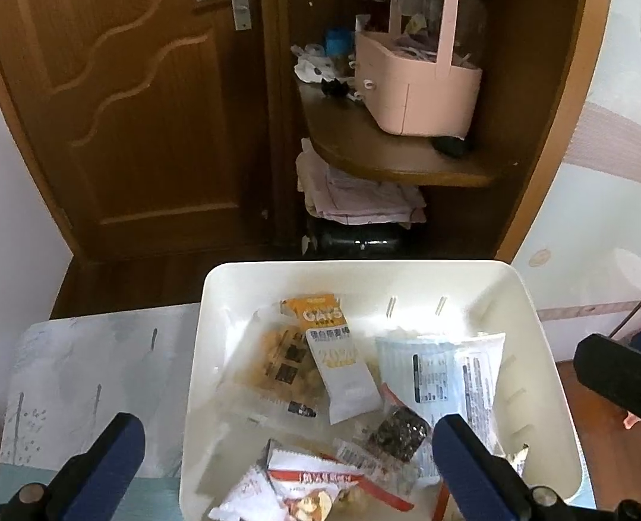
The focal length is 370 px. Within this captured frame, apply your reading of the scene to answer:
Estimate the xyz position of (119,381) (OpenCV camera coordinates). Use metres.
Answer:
(-0.213, 0.124, 0.331)

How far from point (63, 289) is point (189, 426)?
1.27m

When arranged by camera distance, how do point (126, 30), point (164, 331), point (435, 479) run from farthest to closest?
1. point (126, 30)
2. point (164, 331)
3. point (435, 479)

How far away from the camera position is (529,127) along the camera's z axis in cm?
45.1

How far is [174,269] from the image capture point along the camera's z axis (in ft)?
4.32

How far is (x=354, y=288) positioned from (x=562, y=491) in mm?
278

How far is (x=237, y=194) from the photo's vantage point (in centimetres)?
123.2

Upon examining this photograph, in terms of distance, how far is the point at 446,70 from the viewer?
51.3cm

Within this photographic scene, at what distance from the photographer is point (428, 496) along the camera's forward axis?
244 mm

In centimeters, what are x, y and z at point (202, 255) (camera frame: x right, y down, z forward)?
(-45.1, -2.5, 136.3)

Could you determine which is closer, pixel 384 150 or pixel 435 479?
pixel 435 479

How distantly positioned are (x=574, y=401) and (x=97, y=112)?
72.31 inches

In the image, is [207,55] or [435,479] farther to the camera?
[207,55]

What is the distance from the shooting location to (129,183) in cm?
111.0

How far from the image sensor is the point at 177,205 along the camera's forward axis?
121.7 centimetres

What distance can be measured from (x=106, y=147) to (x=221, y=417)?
3.430ft

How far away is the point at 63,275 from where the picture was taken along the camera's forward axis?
117.2cm

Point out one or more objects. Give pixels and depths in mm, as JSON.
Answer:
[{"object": "white bin", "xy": [548, 365], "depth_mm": 276}, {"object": "pink basket", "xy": [417, 92], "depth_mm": 541}]
